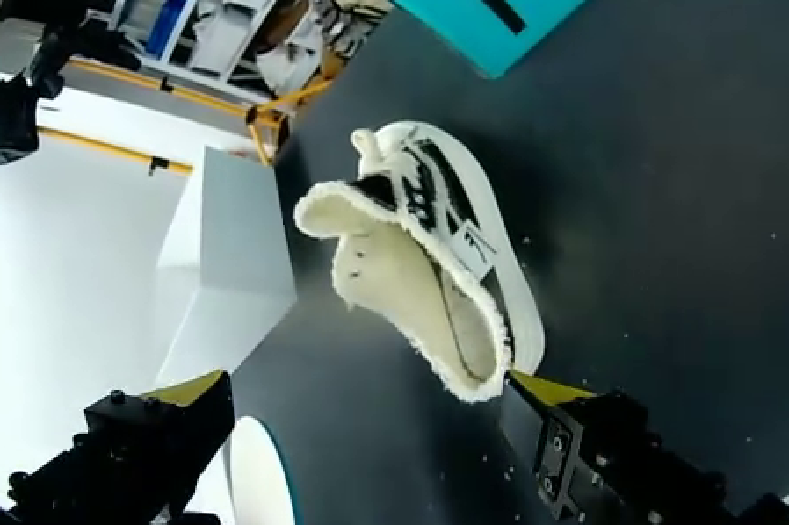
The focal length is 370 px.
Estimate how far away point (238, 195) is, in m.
0.553
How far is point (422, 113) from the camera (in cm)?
38.0
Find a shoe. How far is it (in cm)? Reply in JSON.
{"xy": [450, 269], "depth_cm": 22.2}
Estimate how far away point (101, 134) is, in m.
1.751
